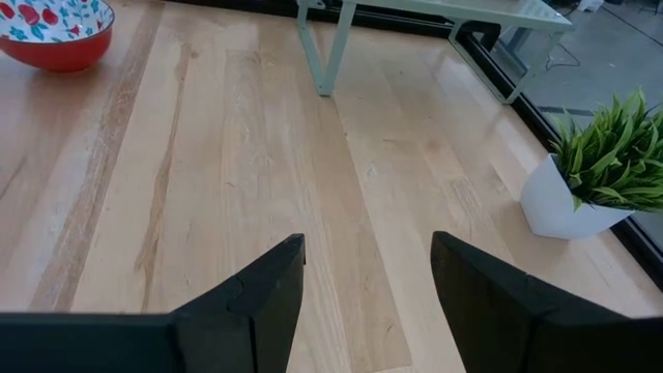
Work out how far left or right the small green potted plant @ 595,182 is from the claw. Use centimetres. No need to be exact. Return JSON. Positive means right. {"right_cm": 22}
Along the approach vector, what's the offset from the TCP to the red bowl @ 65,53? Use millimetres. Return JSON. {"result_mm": 263}
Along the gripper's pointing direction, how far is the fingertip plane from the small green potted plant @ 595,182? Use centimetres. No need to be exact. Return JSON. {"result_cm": 17}
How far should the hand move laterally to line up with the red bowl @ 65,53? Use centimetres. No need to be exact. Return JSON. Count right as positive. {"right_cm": -28}
